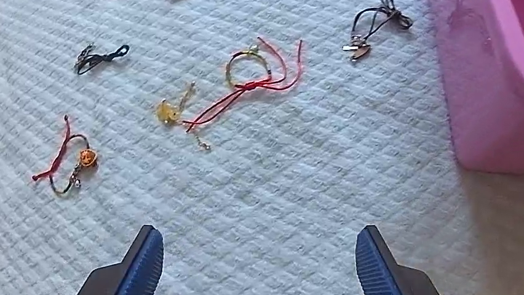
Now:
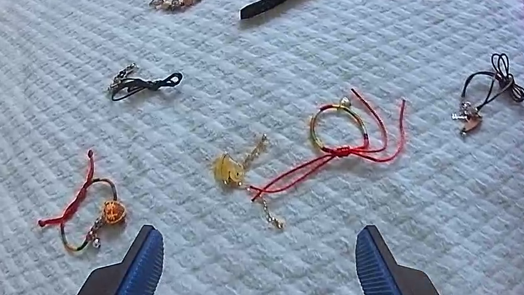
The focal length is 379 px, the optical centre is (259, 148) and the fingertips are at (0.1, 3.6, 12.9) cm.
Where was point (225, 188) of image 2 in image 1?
[166, 125]
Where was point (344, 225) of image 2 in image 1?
[256, 141]
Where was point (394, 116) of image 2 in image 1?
[293, 54]
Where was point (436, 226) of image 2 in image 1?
[331, 135]
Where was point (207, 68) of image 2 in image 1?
[148, 37]
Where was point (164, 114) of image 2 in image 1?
[118, 78]
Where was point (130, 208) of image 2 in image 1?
[99, 153]
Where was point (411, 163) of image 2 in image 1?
[308, 88]
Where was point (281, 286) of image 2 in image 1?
[213, 192]
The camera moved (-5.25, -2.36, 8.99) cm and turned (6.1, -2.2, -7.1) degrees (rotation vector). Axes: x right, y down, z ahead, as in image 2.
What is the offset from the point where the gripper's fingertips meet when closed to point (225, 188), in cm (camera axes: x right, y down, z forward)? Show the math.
Match in image 1: (166, 125)
Lens distortion: small
With the camera's turn undone = (166, 125) rotated by (-6.1, 2.2, 7.1) degrees = (182, 155)
Disparity in x = 182 - 225 = -43 px
Pixels from centre = 182 - 259 = -77 px
Depth = (focal length * move right - pixels from centre * move ahead) / disparity = (379 * (-5.25) - (-77) * 8.99) / (-43) = (-1989.75 - (-692.23)) / (-43) = -1297.52 / (-43) = 30.2 cm
Right of the camera = (x - centre x) * depth / focal length = (225 - 259) * 30.2 / 379 = -2.7 cm
Down from the camera = (y - centre y) * depth / focal length = (188 - 148) * 30.2 / 379 = 3.2 cm
Offset = (right, down, depth) - fingertips = (-2.7, 3.2, 30.2) - (0.1, 3.6, 12.9) = (-2.8, -0.4, 17.3) cm
Between the fingers? no
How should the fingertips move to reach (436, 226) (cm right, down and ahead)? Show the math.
Match in image 1: (331, 135)
Lens distortion: too large to triangulate
Depth: about 25.3 cm
Right of the camera: about 13.1 cm
Down from the camera: about 5.8 cm
Offset = (right, down, depth) - fingertips = (13.1, 5.8, 25.3) - (0.1, 3.6, 12.9) = (13.0, 2.2, 12.4) cm
Between the fingers? no
